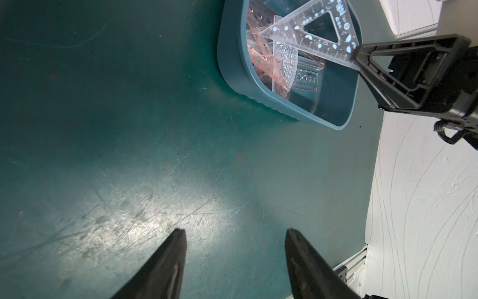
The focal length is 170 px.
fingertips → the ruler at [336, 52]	19.8 centimeters
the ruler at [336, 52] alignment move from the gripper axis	10.7 centimeters right / 9.1 centimeters up
